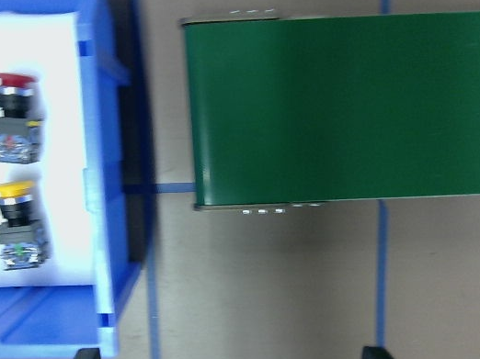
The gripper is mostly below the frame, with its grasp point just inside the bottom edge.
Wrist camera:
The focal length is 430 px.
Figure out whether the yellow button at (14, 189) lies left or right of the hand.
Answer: Left.
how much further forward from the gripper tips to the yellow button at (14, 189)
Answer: Approximately 22.1 cm.
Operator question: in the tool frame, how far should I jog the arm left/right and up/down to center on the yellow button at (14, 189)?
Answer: 18.0 cm to the left; 4.4 cm up.
